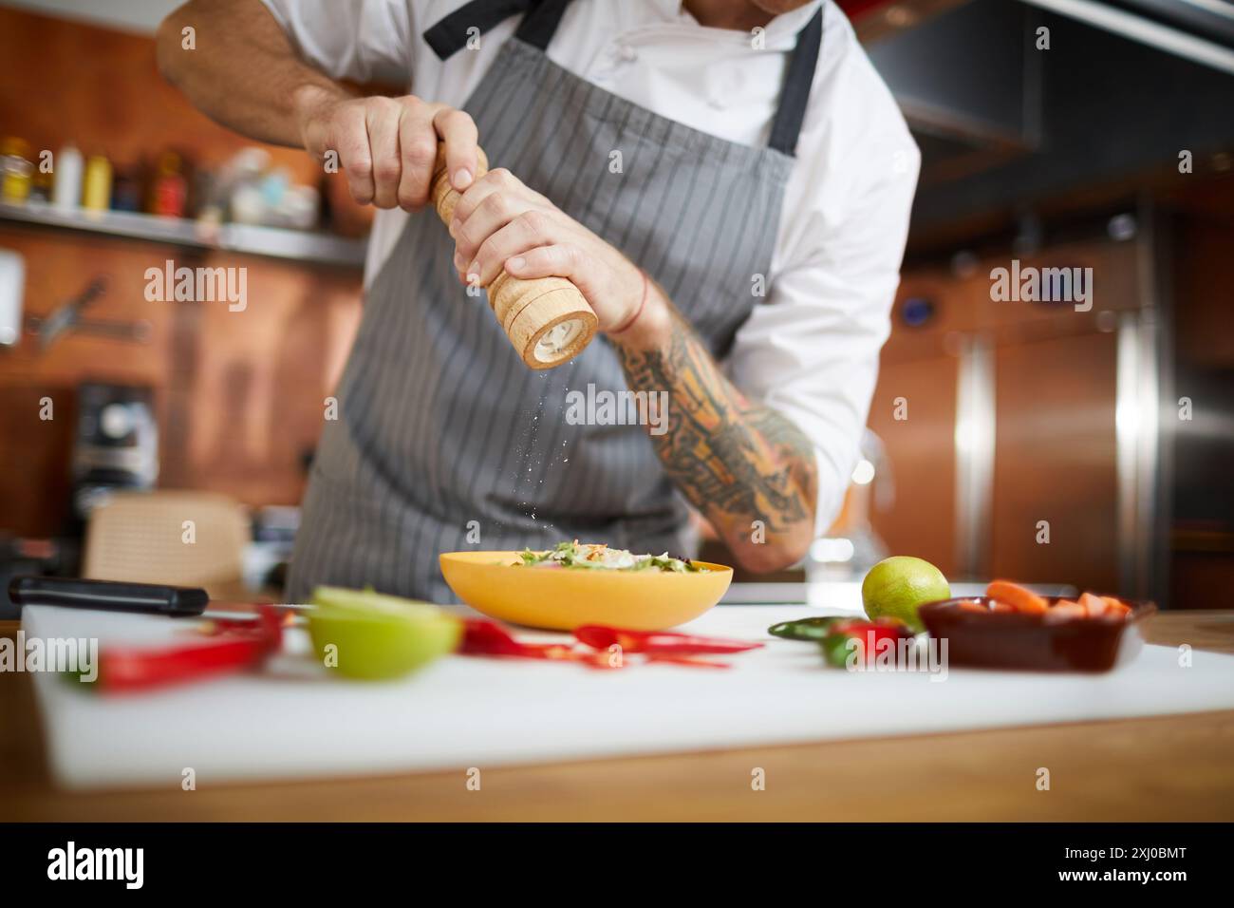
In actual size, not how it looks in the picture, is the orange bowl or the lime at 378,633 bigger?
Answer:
Larger one: the orange bowl.
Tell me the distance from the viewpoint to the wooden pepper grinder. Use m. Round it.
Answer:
It's about 0.90 m away.
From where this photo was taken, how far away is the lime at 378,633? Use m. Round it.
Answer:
Looks like 0.72 m.
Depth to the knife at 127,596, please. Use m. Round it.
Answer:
Close to 0.92 m.
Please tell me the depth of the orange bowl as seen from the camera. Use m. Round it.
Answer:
0.90 m.
